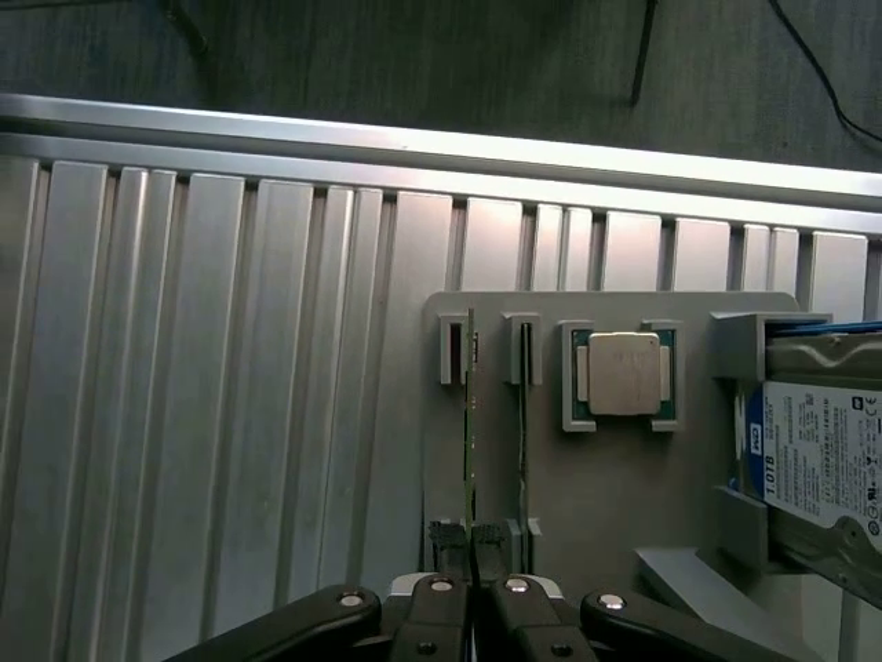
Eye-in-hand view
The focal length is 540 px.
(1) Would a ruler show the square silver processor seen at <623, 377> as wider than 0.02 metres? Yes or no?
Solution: Yes.
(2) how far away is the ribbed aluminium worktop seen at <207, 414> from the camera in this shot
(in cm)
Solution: 30.2 centimetres or so.
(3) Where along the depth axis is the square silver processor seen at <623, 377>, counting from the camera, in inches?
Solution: 11.3 inches or so.
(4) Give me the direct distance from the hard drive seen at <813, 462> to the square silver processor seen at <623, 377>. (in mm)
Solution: It comes to 91 millimetres.
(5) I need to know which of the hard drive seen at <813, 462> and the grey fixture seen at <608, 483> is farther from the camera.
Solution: That's the grey fixture.
